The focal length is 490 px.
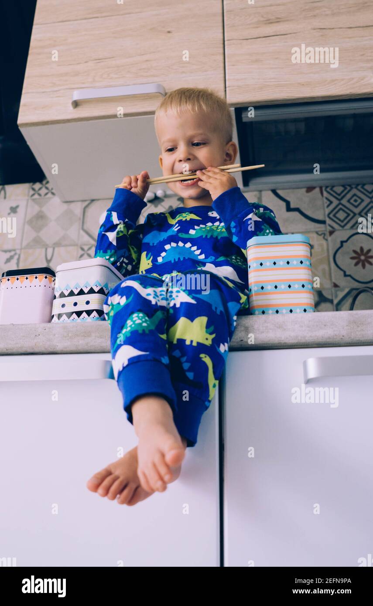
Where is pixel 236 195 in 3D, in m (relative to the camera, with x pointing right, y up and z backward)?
(0.11, 0.24, -1.07)

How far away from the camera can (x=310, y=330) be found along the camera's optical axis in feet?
2.48

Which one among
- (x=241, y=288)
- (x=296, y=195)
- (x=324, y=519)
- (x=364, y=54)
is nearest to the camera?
(x=324, y=519)

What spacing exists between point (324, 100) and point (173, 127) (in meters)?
0.37

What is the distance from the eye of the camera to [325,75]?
120cm

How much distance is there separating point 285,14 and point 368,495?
3.89 feet

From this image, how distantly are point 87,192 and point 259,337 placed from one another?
1.02 metres

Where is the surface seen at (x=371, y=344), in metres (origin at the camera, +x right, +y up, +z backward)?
(0.29, -0.06, -0.76)

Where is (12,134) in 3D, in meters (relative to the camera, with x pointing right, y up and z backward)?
(-0.53, 0.51, -1.48)

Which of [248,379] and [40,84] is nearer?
[248,379]

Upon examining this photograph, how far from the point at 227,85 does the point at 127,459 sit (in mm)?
957

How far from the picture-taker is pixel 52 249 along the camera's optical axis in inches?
62.9

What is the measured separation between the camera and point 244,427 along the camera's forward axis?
2.35 feet

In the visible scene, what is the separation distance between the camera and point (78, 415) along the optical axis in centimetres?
73

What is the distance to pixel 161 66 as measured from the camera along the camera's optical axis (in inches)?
49.6

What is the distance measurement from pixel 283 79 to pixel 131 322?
834 mm

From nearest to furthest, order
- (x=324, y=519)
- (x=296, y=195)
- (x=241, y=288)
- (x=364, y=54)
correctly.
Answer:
1. (x=324, y=519)
2. (x=241, y=288)
3. (x=364, y=54)
4. (x=296, y=195)

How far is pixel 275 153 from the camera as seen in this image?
1376 mm

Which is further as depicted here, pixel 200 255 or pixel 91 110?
pixel 91 110

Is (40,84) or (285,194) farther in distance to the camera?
(285,194)

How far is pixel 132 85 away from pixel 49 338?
755 millimetres

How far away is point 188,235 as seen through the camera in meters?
1.10

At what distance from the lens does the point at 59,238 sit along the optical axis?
161 centimetres
